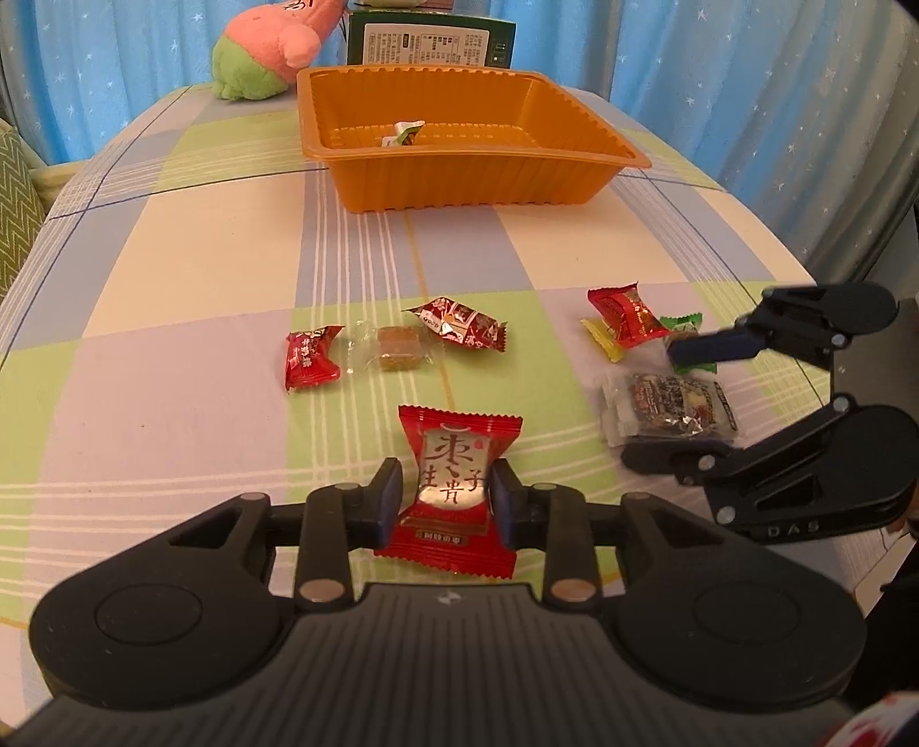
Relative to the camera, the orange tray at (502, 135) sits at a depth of 41.5 centimeters.
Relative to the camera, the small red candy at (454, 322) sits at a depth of 21.5 centimeters.
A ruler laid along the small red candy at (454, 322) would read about 4.8 centimeters.
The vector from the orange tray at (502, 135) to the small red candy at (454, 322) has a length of 30.6 centimeters.
